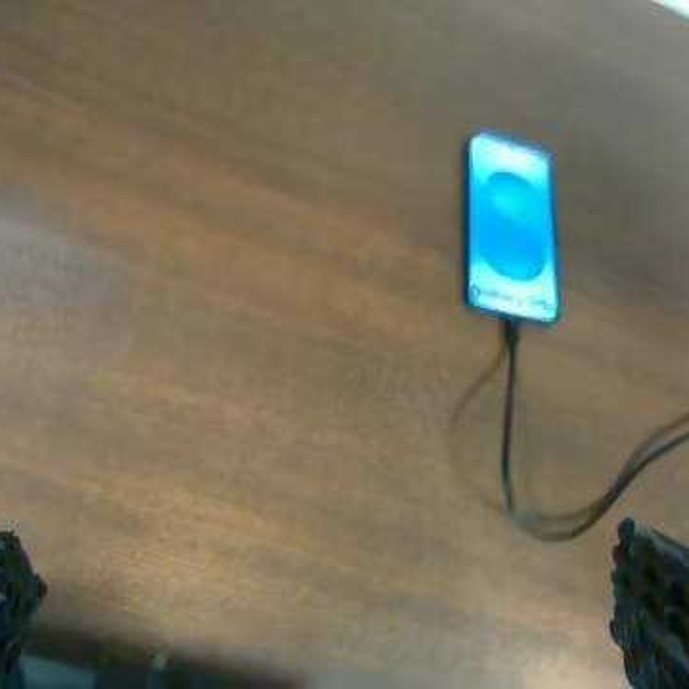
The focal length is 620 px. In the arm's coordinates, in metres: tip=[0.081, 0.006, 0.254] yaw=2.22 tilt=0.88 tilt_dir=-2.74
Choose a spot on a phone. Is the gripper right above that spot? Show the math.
Phone: at (511, 217)
Spot straight below the gripper: (183, 588)
Gap right in the image: about 0.226 m
Gap up in the image: about 0.273 m
Image right, in the arm's axes = (cos(yaw), sin(yaw)) = (cos(2.22), sin(2.22)) = (-0.605, 0.797)
Image up, in the arm's axes = (-sin(yaw), cos(yaw)) = (-0.797, -0.605)
Move = gap right * image right + gap up * image up = 0.226 * (-0.605, 0.797) + 0.273 * (-0.797, -0.605) = (-0.354, 0.015) m
Target = tip + move = (0.081, 0.006) + (-0.354, 0.015) = (-0.273, 0.021) m
Length of the move = sqrt((-0.354)^2 + 0.015^2) = 0.354 m
Lined up (within 0.02 m)? 0.354 >= 0.02, so no
